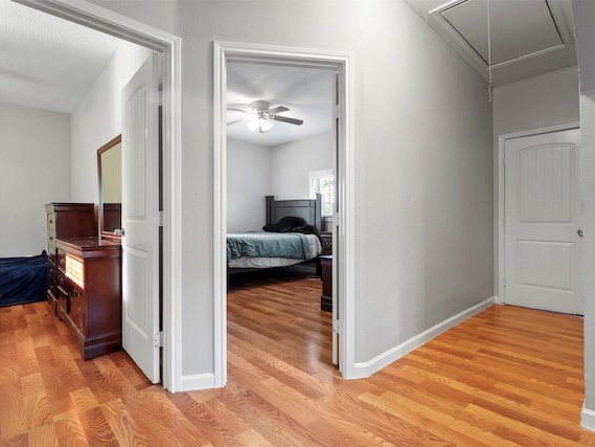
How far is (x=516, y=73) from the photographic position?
145 inches

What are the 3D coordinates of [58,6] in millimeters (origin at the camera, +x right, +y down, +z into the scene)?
(-1057, -954, 1416)

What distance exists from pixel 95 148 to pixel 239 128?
259 centimetres

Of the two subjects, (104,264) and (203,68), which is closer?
(203,68)

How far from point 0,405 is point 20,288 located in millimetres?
2576

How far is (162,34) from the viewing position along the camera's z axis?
1.74 meters

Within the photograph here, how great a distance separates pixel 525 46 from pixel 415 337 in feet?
9.31

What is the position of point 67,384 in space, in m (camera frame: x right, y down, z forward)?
(-1.38, 0.97, 1.93)

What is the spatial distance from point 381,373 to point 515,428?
28.9 inches

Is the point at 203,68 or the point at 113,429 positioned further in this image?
the point at 203,68

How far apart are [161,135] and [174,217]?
0.50 meters

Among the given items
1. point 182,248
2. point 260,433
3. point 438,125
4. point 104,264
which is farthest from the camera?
point 438,125

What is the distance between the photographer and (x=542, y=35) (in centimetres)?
296

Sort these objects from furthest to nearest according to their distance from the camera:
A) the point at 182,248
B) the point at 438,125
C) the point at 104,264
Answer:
the point at 438,125 → the point at 104,264 → the point at 182,248

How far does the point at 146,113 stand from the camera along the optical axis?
1.99 metres

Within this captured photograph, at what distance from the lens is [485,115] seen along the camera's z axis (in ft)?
12.4

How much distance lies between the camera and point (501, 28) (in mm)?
2860

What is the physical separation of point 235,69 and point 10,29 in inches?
79.7

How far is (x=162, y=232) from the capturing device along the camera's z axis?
188cm

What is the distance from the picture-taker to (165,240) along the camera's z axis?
1812 millimetres

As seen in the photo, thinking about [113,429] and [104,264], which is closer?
[113,429]

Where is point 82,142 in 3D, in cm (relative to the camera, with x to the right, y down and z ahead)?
(-302, -113, 451)

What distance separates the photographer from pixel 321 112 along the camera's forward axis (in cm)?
506
